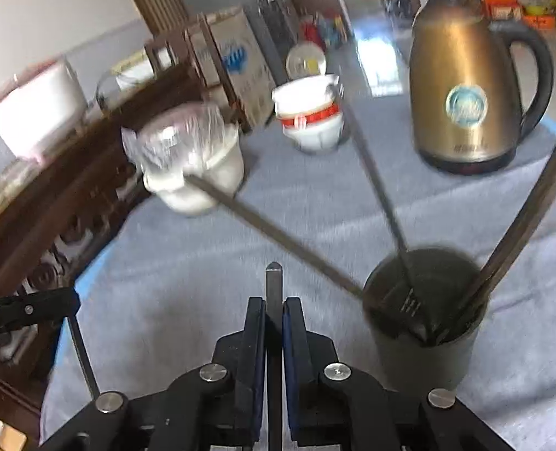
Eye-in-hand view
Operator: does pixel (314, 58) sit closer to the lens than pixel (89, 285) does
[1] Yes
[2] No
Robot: [2]
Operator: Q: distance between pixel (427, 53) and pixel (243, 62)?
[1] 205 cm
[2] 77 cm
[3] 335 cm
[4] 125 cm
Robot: [1]
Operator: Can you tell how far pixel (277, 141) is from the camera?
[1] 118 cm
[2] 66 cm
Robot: [2]
